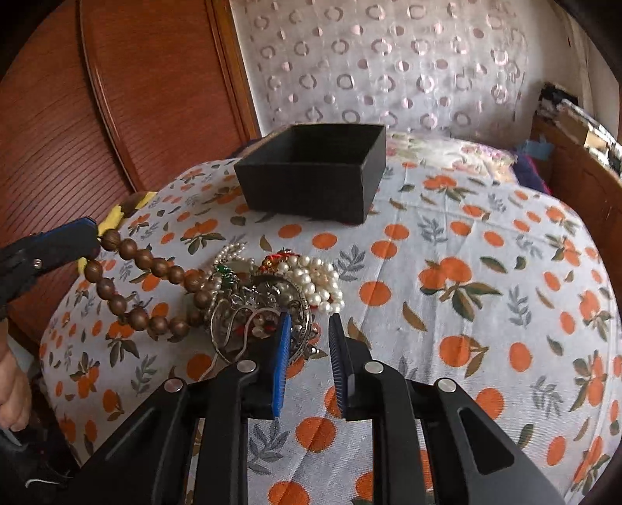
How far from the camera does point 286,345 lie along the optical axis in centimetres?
9.4

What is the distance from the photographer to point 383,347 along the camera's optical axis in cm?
13.1

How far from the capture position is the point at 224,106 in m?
0.994

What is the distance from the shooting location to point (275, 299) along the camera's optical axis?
13.8 cm

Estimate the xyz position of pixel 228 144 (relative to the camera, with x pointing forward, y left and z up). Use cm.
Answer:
(110.9, 43.4, 62.3)

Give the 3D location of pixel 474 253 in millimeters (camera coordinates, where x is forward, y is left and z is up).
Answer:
(163, -135, 7)

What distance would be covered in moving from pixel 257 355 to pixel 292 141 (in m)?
0.282

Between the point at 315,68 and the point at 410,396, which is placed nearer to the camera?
the point at 410,396

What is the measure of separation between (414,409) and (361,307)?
0.296 feet

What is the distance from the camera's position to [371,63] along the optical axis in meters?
1.320

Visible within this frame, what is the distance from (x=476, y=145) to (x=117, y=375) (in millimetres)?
1475

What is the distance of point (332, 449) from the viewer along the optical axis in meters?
0.095

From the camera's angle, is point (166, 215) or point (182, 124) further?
point (182, 124)

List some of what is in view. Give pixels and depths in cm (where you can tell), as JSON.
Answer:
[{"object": "bed", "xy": [486, 249], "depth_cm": 16.3}, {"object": "black box", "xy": [311, 171], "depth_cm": 18.4}, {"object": "silver bangle", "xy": [261, 315]}]

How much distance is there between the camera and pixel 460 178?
0.783 feet

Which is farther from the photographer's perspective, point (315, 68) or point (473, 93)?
point (315, 68)

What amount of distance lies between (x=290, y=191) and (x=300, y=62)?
2.046 m

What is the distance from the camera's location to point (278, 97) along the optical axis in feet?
5.874
